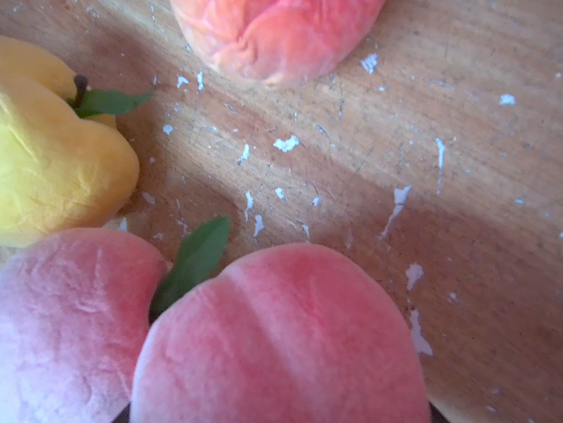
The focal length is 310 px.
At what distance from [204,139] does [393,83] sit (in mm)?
87

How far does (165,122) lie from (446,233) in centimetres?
13.7

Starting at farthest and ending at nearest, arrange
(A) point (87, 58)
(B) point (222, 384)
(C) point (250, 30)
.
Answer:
(A) point (87, 58)
(C) point (250, 30)
(B) point (222, 384)

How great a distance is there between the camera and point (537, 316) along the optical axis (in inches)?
4.20

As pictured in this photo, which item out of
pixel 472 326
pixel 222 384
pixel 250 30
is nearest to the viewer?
pixel 222 384

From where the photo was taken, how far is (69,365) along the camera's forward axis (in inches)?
3.42

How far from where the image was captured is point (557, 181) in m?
0.107

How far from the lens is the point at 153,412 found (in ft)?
0.212

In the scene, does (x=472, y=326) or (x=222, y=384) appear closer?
(x=222, y=384)

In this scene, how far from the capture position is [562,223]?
4.18 inches

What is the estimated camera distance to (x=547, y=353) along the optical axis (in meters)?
0.105

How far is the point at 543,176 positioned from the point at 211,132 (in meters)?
0.132

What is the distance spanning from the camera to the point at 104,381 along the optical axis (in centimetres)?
9.1

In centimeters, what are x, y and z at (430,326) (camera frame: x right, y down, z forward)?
(5.6, 4.1, 11.7)

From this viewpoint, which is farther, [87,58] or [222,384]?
[87,58]

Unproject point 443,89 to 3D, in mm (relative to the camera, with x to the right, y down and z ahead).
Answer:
(60, -42, 120)

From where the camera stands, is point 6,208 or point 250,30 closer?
point 250,30

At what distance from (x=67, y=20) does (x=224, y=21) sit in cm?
15.7

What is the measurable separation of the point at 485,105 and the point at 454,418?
107 millimetres

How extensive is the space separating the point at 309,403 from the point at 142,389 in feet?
0.124

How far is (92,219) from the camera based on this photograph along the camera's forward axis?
134 mm

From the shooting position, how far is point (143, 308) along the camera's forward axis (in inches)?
4.07

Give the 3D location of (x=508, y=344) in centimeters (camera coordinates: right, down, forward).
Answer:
(8.0, 4.4, 10.9)
